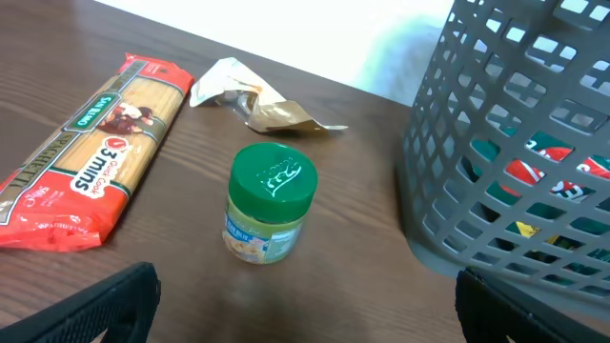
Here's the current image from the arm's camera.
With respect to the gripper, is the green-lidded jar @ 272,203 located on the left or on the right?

left

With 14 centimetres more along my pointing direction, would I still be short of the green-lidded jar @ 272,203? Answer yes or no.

no

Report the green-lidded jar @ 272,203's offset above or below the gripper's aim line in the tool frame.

3.9 centimetres down

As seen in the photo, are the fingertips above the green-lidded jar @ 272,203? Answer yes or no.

no

